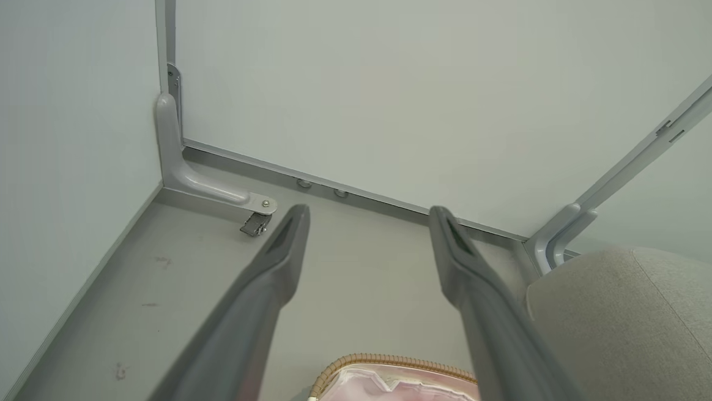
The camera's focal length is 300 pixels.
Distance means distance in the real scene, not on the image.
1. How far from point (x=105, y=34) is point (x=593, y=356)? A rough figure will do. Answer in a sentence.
The distance is about 0.77 metres.
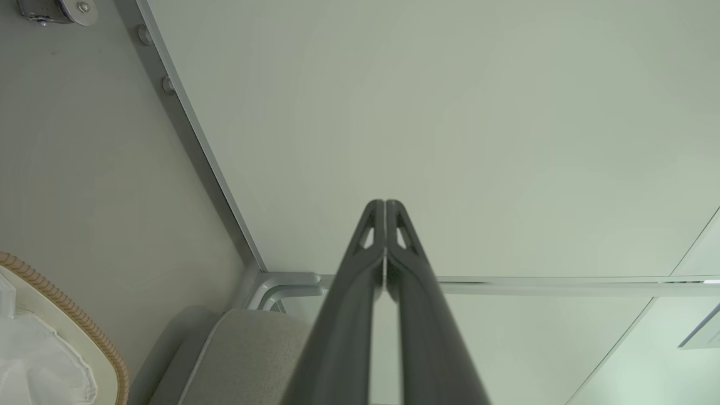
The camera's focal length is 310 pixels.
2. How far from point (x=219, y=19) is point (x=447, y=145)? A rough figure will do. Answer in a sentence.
The distance is about 0.45 metres.
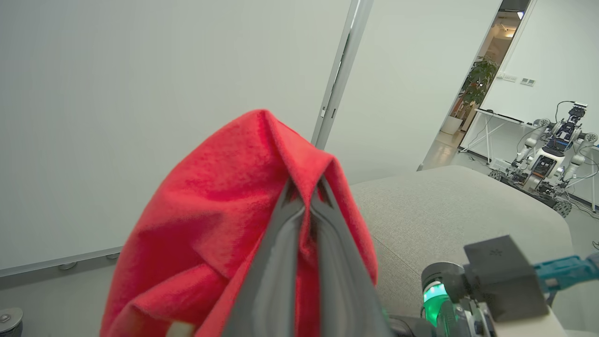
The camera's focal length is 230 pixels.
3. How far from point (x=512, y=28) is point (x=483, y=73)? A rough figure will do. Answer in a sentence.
The distance is about 0.69 metres.
